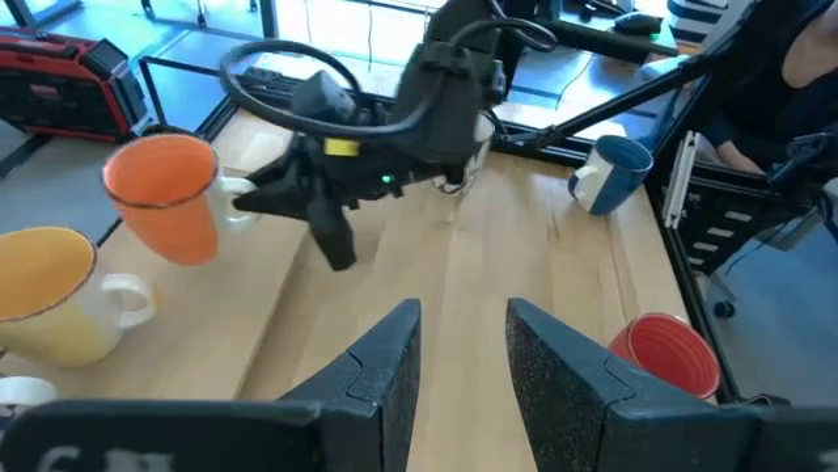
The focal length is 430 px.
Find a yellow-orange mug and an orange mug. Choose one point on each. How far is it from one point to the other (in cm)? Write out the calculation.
Yellow-orange mug: pixel (66, 321), depth ≈ 30.4 cm
Orange mug: pixel (178, 228), depth ≈ 34.8 cm
Offset in the image plane ≈ 8.9 cm
Depth offset = 34.8 − 30.4 = 4.4 cm
Straight-line distance = √(offset in the image plane² + depth offset²) = √(8.9² + 4.4²) = 9.9 cm
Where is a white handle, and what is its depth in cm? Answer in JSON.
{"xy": [121, 282], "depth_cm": 32.8}
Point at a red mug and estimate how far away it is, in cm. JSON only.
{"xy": [659, 342], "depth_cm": 42.9}
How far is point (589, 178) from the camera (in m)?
0.62
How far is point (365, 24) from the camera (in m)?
2.60
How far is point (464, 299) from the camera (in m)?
0.53
